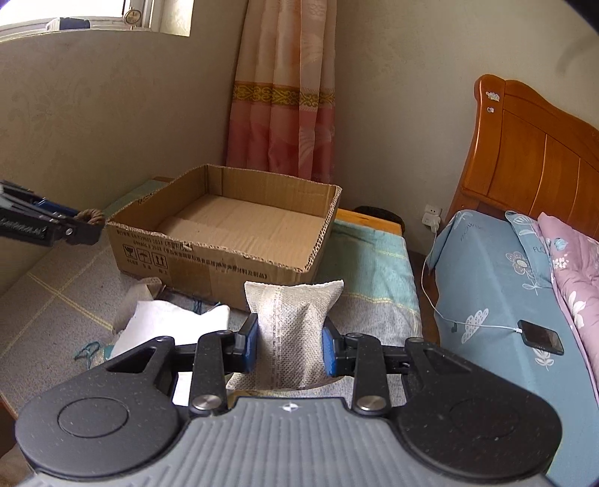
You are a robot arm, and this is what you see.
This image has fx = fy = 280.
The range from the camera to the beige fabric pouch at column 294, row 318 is 13.0 centimeters.
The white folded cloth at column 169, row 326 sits 22.1 centimeters from the camera.
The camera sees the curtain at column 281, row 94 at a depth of 76.1 centimeters.
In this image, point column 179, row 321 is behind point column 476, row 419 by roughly 18.3 centimeters.
